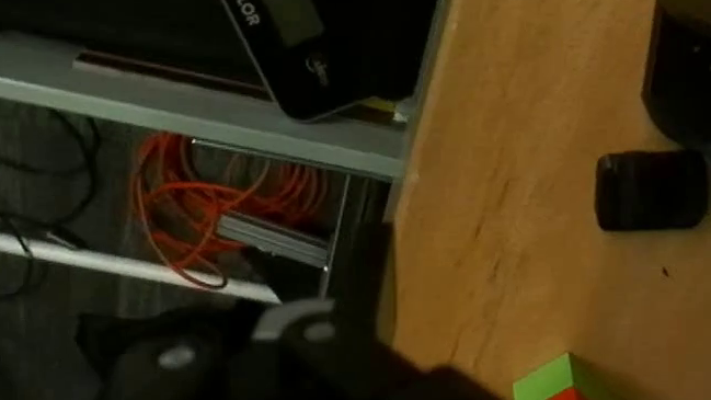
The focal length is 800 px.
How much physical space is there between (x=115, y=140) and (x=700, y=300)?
130.9cm

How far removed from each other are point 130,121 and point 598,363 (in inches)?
10.28

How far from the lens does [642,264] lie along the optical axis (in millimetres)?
325

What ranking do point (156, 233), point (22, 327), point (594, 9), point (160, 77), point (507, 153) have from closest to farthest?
1. point (594, 9)
2. point (507, 153)
3. point (160, 77)
4. point (156, 233)
5. point (22, 327)

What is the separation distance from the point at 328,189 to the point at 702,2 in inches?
47.38

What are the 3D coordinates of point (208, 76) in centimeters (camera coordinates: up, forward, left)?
(6.6, 43.7, 7.7)

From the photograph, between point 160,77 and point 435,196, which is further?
point 160,77

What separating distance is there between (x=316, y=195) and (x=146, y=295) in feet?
1.51

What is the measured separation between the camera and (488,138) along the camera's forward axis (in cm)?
29.8

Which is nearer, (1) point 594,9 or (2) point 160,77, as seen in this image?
(1) point 594,9

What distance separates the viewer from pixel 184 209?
1.53m

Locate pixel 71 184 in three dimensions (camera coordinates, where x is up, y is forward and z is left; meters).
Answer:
(0.032, 1.569, 0.516)

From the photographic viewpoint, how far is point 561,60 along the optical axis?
0.909 feet

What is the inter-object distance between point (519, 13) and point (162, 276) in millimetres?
1432

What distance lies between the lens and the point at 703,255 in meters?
0.32

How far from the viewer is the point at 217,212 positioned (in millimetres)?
1509

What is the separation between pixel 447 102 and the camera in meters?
0.29

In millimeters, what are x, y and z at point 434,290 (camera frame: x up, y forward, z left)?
(-38, 343, -34)

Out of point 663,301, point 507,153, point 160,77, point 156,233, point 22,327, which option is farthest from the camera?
point 22,327

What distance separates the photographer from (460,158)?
30.4cm

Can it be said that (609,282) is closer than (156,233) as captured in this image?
Yes

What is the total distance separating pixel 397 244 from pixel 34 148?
1.34 meters

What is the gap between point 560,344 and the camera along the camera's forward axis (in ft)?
1.16
